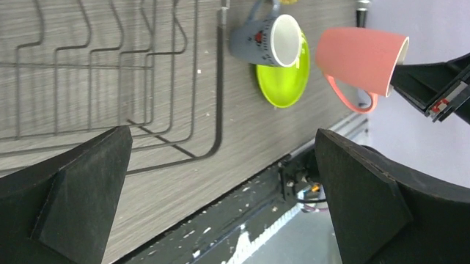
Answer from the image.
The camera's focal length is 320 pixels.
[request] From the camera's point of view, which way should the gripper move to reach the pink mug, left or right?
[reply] right
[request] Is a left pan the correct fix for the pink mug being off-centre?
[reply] no
